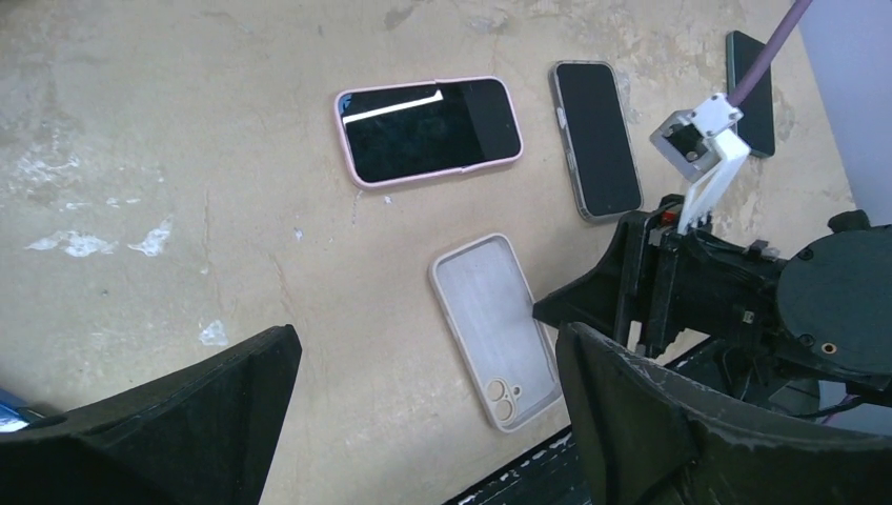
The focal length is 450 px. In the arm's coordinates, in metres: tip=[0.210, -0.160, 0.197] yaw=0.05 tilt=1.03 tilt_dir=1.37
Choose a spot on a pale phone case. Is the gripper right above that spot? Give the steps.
Pale phone case: pixel (457, 170)
Going straight down, the gripper lands at: (338, 327)
Gap right in the image: about 0.085 m
Gap up in the image: about 0.123 m
Image right, in the arm's axes = (cos(yaw), sin(yaw)) = (cos(0.05), sin(0.05)) = (0.999, 0.050)
Image up, in the arm's axes = (-sin(yaw), cos(yaw)) = (-0.050, 0.999)
Move = gap right * image right + gap up * image up = 0.085 * (0.999, 0.050) + 0.123 * (-0.050, 0.999) = (0.079, 0.127) m
New position = tip + move = (0.210, -0.160) + (0.079, 0.127) = (0.289, -0.033) m
Length of the move = sqrt(0.079^2 + 0.127^2) = 0.150 m
Lined up (within 0.02 m)? 0.150 >= 0.02, so no
